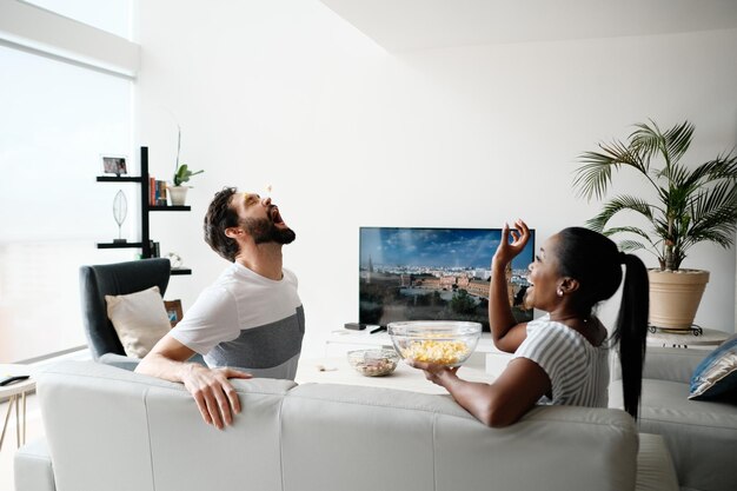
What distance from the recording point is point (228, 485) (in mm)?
1656

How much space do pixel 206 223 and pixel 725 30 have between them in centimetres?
389

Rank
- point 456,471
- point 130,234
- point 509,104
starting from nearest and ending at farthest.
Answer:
point 456,471 < point 509,104 < point 130,234

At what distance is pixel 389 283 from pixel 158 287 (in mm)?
1713

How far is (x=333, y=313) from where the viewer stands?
5.75 meters

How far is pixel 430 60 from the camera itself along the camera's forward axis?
5.34 meters

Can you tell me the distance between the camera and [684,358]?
354cm

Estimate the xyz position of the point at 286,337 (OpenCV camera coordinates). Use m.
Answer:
(-0.24, 0.27, 2.14)

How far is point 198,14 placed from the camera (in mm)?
6094

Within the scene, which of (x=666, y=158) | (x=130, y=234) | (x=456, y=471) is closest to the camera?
(x=456, y=471)

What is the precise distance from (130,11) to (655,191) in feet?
15.1

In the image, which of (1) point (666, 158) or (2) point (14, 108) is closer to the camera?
(1) point (666, 158)

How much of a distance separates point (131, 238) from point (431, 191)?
9.42ft

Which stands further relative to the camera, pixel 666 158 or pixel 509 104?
pixel 509 104

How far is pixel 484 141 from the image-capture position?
523cm

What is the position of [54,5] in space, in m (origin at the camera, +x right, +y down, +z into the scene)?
(-2.43, -1.86, 5.57)

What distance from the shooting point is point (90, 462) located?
1788mm

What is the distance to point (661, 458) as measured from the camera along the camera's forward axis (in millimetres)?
2070

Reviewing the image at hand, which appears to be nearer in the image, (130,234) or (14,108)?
(14,108)

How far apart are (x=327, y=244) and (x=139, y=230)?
1.86 metres

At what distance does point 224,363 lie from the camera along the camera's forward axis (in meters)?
2.06

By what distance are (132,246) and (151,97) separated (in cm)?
147

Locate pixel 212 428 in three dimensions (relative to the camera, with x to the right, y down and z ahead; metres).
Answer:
(-0.36, 0.42, 1.65)
